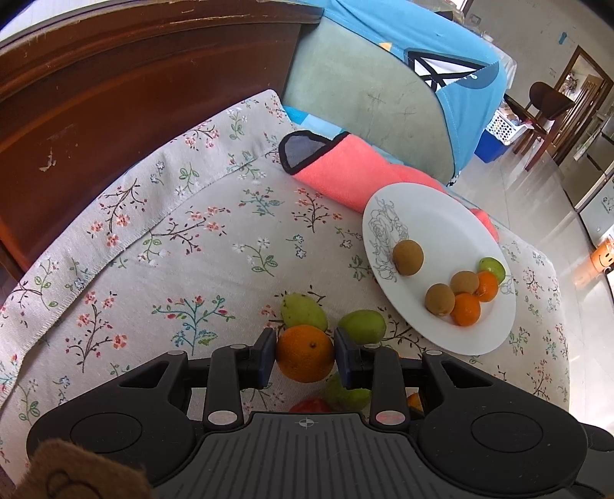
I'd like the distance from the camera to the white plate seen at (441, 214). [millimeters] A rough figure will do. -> 313
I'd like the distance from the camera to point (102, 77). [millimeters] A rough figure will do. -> 131
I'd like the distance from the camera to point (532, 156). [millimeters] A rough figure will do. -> 1724
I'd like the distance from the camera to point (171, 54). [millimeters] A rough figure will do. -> 173
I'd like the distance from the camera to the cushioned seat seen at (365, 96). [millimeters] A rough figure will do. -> 377
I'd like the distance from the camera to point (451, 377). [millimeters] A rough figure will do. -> 84
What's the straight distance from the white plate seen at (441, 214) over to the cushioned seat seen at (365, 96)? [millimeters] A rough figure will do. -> 220
